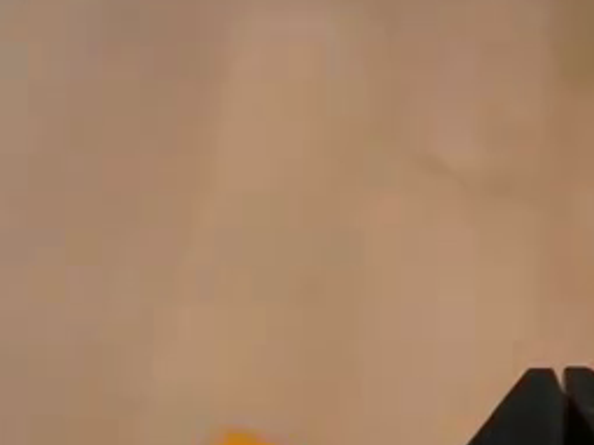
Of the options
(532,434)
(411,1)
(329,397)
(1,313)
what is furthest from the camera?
(411,1)

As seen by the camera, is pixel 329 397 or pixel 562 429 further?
pixel 329 397

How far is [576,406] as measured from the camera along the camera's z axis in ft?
0.28

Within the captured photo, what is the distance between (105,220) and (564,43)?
13.8cm

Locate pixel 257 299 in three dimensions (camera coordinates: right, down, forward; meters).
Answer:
(-0.009, 0.019, 0.193)

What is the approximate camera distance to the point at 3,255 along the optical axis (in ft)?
0.70

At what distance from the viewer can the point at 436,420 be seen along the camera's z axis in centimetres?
17.0

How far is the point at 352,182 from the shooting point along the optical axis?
0.675 feet

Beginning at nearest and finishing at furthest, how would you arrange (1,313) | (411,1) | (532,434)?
(532,434) → (1,313) → (411,1)

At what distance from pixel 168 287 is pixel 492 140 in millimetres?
93

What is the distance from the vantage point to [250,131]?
220 millimetres

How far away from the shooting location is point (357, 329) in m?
0.18

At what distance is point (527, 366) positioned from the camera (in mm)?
172

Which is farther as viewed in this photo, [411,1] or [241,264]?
[411,1]

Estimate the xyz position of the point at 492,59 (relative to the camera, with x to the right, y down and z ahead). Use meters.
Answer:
(0.057, -0.048, 0.220)

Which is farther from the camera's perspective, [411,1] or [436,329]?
[411,1]

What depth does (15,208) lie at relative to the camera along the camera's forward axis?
219mm

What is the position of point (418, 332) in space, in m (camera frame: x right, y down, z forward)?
(0.029, 0.027, 0.182)

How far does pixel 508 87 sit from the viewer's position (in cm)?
21.4

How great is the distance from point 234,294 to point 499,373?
0.07 meters

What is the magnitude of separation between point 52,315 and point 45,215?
2.9cm

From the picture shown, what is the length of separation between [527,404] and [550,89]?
0.15 meters
